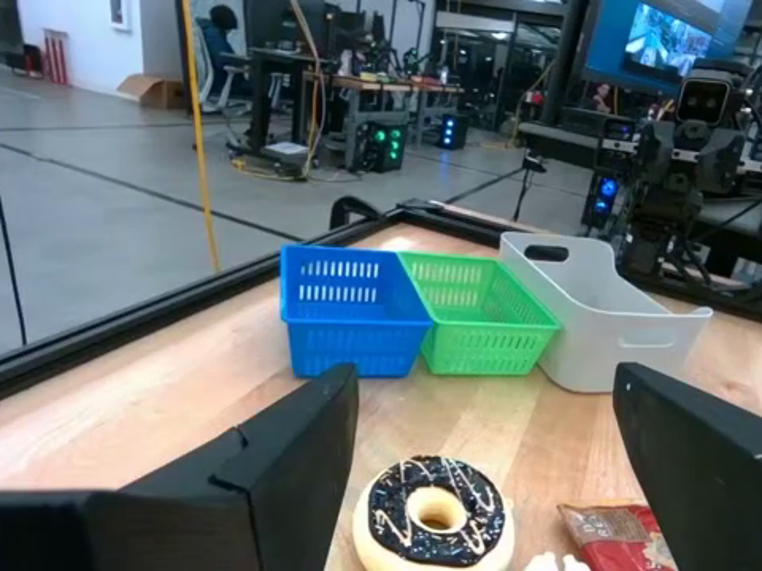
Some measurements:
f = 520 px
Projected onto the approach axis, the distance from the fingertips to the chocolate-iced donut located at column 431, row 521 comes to 10.8 centimetres.
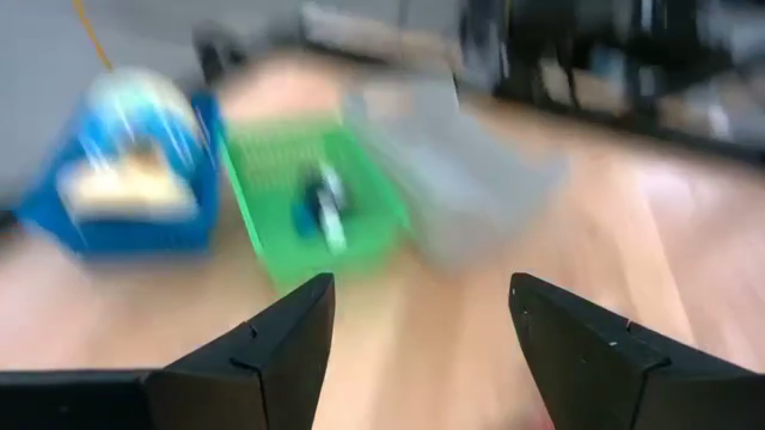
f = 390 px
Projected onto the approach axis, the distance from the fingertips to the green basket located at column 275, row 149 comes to 26.6 centimetres.
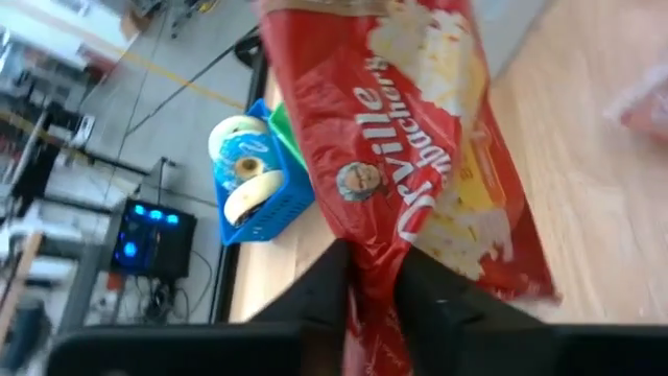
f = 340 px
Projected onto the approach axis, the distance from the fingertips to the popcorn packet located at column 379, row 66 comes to 1.8 centimetres.
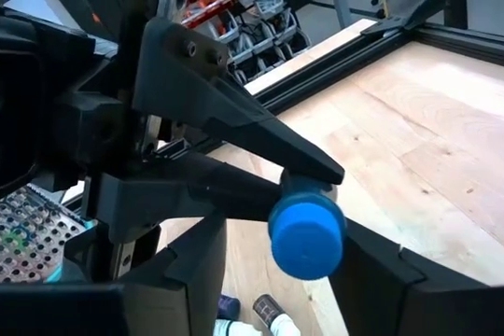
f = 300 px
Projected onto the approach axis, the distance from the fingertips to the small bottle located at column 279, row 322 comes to 7.4 centimetres.
